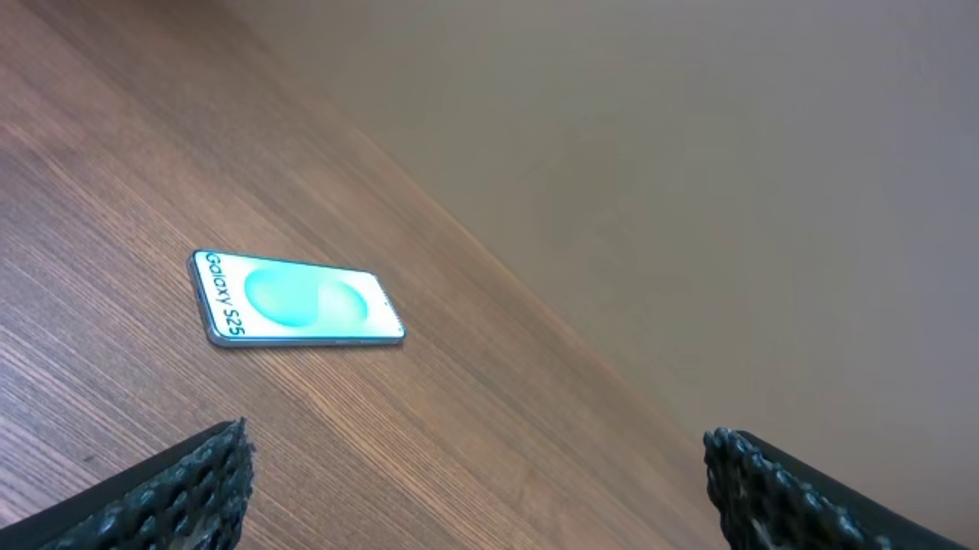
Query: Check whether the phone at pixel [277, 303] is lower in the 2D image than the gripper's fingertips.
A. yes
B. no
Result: B. no
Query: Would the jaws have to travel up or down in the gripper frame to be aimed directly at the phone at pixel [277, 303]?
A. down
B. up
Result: A. down
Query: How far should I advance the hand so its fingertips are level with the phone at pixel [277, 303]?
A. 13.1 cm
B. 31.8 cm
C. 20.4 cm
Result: C. 20.4 cm
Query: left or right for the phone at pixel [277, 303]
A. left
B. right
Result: A. left
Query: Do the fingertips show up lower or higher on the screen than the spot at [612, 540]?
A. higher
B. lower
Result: A. higher
